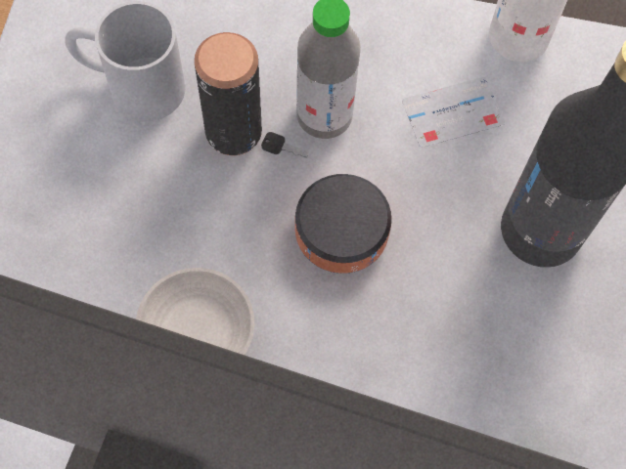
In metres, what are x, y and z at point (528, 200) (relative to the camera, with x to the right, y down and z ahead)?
(0.177, -0.028, 0.871)

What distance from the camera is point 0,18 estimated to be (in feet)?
6.558

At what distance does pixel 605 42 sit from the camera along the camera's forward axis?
1.044m

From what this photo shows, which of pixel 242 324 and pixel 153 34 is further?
pixel 153 34

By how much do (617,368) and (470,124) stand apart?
26.2 centimetres

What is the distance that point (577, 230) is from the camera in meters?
0.873

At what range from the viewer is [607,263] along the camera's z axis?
3.142 feet

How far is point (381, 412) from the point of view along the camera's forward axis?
385 mm

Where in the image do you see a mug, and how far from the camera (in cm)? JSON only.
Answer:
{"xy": [135, 47], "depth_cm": 100.2}

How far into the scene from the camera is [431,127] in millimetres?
1004

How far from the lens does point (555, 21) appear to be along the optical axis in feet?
3.222

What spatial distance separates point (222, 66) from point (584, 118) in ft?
0.969

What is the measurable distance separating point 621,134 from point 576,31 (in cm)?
32.6

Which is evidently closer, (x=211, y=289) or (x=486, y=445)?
(x=486, y=445)

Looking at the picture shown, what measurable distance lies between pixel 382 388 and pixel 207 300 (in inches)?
6.70

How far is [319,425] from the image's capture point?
1.388 feet

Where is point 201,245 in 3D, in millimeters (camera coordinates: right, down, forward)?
(-100, 10, 956)
